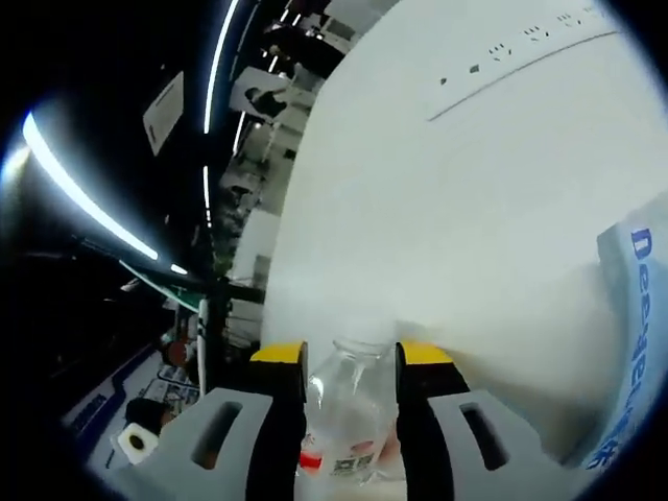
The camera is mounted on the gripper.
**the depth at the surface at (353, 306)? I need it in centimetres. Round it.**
19 centimetres

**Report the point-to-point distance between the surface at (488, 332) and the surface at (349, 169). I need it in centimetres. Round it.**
24 centimetres

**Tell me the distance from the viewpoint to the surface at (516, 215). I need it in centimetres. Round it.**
8 centimetres

